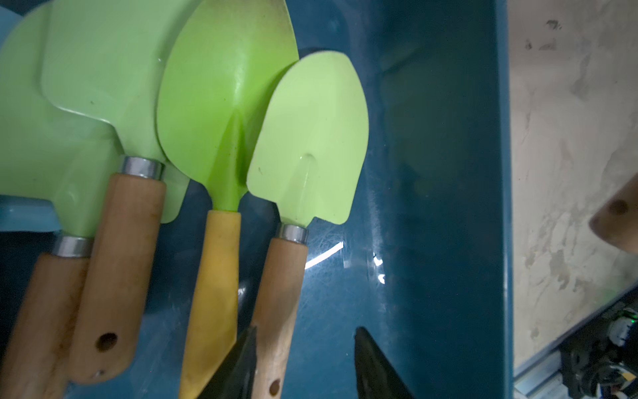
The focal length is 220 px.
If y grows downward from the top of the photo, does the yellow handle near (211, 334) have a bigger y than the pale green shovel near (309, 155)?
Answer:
yes
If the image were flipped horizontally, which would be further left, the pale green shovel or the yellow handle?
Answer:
the pale green shovel
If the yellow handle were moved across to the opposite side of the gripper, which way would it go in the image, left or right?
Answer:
right
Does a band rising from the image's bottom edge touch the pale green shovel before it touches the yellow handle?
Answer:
no
